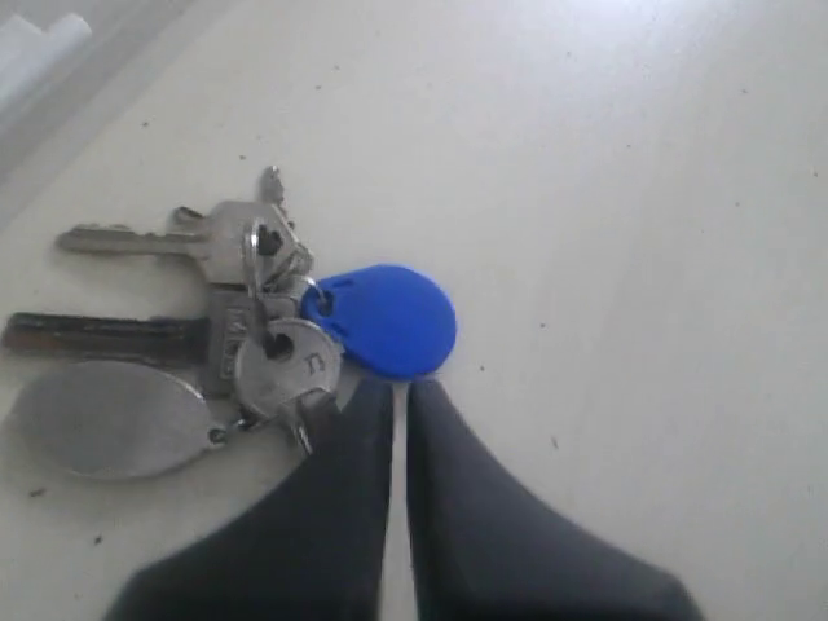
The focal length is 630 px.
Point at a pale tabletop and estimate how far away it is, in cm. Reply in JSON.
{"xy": [621, 194], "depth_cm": 19.4}
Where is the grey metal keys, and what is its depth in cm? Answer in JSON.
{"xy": [258, 346], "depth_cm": 14.3}
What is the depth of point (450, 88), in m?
0.197
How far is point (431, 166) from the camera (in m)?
0.184
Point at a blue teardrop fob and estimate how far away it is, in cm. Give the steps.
Pixel: (386, 322)
Edge pixels: (343, 273), (439, 367)
Span in the image = sqrt((439 - 343)**2 + (367 - 273)**2) = 134 px
True span ~ 3.4 cm
Distance = focal length * true span / span in the image = 630 * 3.4 / 134 = 16.0 cm
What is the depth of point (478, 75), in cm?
20.1
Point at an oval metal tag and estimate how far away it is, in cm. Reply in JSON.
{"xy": [110, 417], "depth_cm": 13.6}
